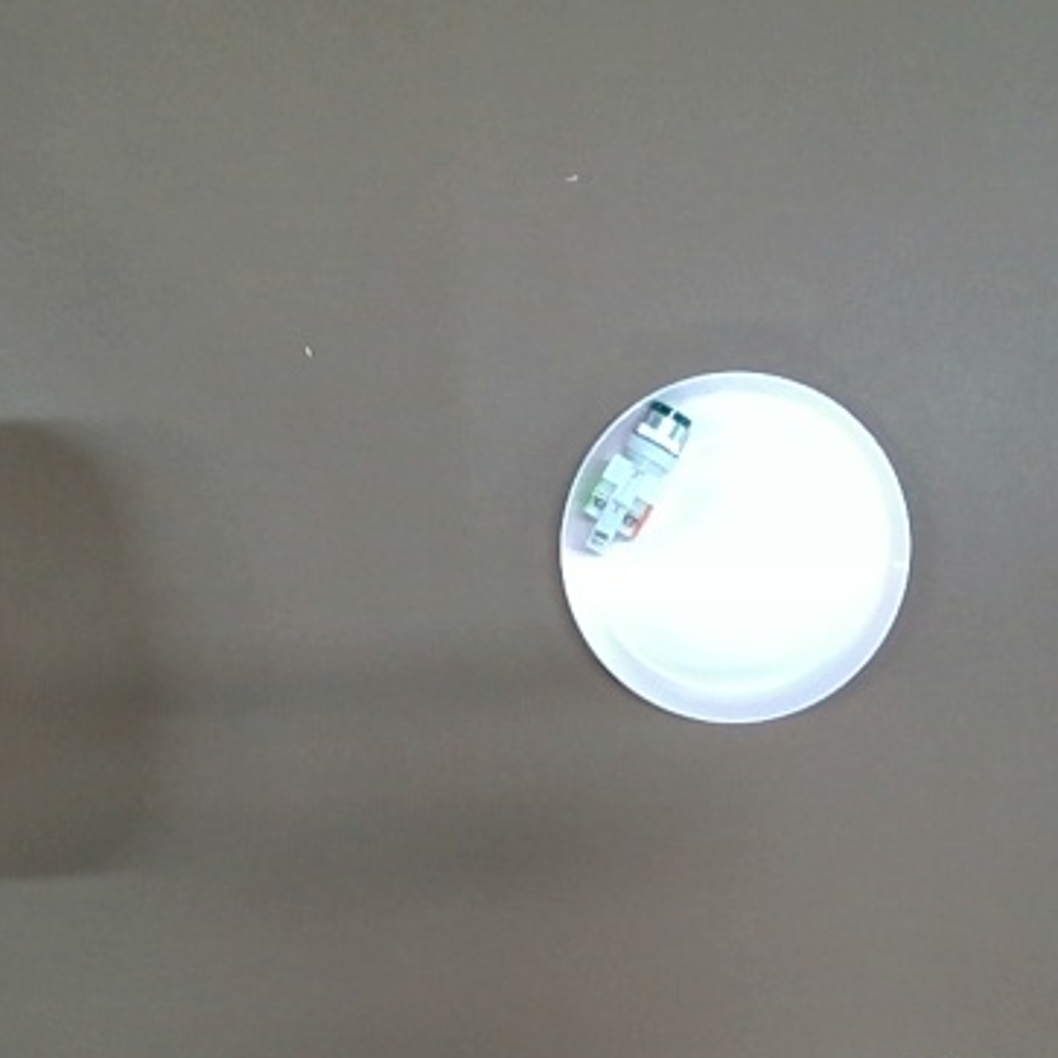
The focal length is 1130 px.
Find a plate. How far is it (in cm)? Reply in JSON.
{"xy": [753, 590], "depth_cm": 61.3}
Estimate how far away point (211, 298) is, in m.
0.600
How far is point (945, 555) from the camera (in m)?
0.610
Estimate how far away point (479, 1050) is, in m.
0.656
